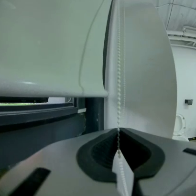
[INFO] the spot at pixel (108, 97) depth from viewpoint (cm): 23.7
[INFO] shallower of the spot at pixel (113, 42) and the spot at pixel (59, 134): spot at pixel (59, 134)
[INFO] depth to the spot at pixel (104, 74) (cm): 24.4
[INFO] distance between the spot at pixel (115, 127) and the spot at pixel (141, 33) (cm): 34.7
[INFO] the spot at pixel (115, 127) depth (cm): 22.9
